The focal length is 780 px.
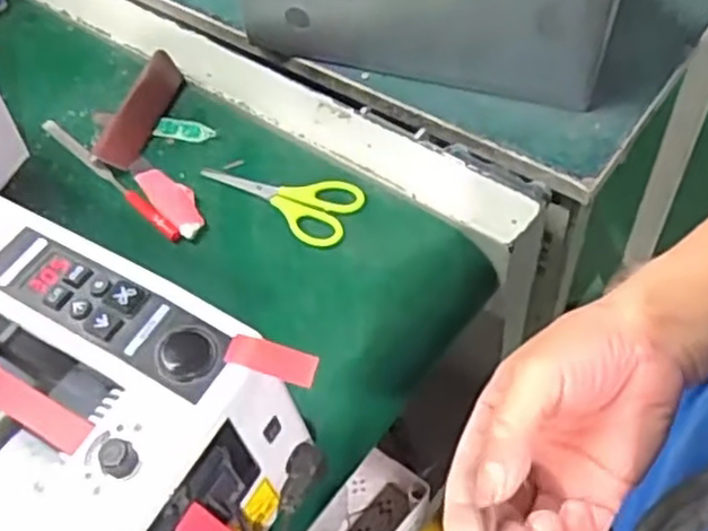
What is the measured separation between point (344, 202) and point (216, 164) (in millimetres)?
115

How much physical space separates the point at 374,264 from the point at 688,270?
0.825ft

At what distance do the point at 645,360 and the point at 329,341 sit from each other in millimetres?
238

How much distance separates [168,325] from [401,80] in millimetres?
371

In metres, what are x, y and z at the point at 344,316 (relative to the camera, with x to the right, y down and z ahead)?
(-0.006, 0.034, 0.519)

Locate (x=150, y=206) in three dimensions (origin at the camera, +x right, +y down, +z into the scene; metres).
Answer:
(-0.153, -0.045, 0.589)

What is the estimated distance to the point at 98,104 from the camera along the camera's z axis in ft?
2.21

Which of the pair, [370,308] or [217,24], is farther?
[217,24]

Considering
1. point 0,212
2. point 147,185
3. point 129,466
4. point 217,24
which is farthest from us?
point 217,24

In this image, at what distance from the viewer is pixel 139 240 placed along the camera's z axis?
57.6 centimetres

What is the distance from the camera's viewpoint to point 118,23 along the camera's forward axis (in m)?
0.72

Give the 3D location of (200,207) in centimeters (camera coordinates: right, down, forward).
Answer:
(-11.6, -4.4, 58.9)

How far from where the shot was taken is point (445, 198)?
56.5 cm

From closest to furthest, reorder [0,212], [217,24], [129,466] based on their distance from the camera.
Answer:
[129,466], [0,212], [217,24]

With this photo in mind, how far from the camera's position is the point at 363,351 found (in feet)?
1.67

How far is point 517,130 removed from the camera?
62.1cm

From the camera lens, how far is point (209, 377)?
13.63 inches

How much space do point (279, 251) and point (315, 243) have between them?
0.087 ft

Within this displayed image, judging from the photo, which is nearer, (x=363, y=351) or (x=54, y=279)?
(x=54, y=279)

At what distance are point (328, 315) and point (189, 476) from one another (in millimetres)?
197

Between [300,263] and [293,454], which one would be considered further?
[300,263]

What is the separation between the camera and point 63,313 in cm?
36.8

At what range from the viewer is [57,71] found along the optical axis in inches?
27.58
